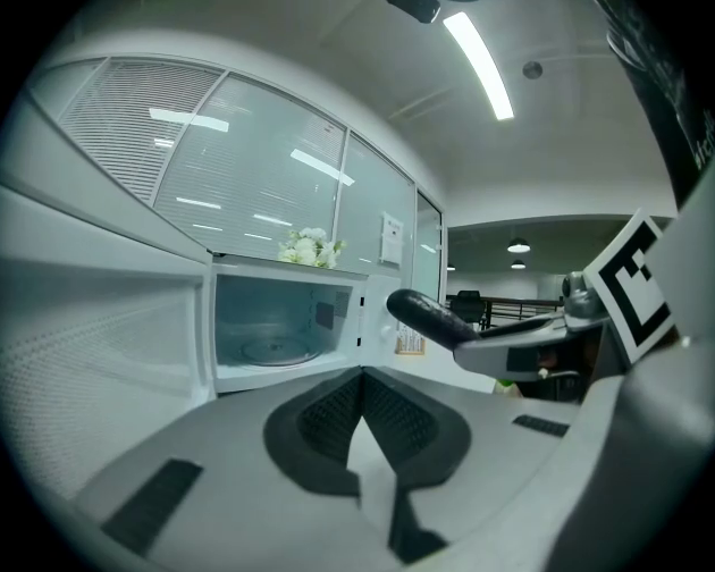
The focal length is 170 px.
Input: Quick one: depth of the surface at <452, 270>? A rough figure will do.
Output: approximately 407 cm
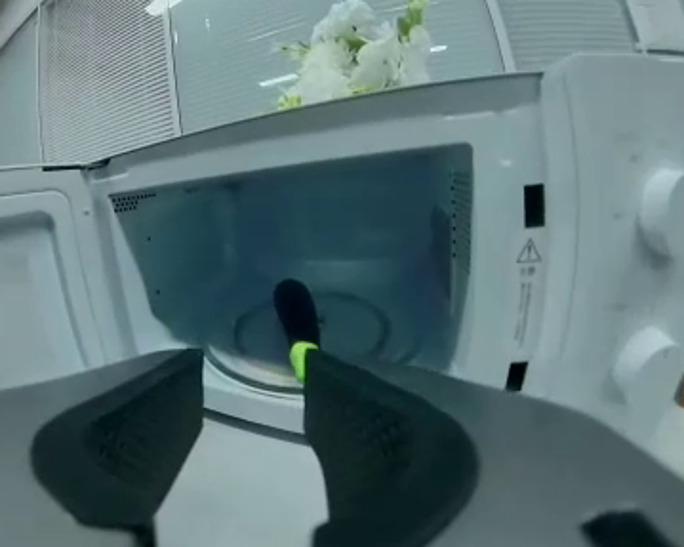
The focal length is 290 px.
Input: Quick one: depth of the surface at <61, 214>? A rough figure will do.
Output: approximately 15 cm
